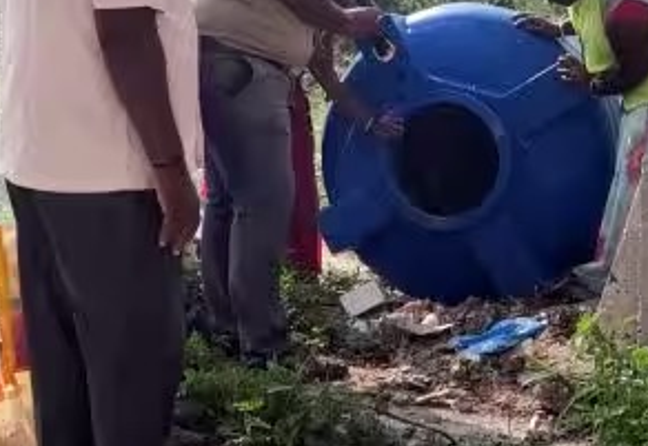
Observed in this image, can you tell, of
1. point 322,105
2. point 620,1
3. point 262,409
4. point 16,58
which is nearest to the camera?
point 16,58

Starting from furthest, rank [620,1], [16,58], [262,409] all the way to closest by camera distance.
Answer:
1. [620,1]
2. [262,409]
3. [16,58]

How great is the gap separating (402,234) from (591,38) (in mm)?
1077

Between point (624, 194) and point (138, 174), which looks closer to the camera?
point (138, 174)

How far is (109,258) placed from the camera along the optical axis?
2.82 m

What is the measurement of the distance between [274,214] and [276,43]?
1.78ft

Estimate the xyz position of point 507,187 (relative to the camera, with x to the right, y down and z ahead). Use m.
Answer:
(0.69, -0.13, 4.94)

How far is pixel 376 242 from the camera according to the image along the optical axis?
521 cm

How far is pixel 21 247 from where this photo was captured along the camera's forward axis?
3046mm

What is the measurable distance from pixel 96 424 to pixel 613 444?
4.05 feet

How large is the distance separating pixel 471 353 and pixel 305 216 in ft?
4.08

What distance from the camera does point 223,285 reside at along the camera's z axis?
4.55 metres

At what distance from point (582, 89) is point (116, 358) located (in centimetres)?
267

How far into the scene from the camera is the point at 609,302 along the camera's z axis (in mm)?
3994

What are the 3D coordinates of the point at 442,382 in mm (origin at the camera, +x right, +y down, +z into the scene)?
(391, 525, 4338)

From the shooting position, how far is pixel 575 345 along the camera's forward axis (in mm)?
3914

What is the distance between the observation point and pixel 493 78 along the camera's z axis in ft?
16.4

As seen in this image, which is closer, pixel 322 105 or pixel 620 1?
pixel 620 1

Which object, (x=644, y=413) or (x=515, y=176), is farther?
(x=515, y=176)

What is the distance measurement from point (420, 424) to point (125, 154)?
55.0 inches

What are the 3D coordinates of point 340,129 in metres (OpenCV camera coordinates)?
(0.07, -0.37, 5.22)

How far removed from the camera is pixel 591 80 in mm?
4775

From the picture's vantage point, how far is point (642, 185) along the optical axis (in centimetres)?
387
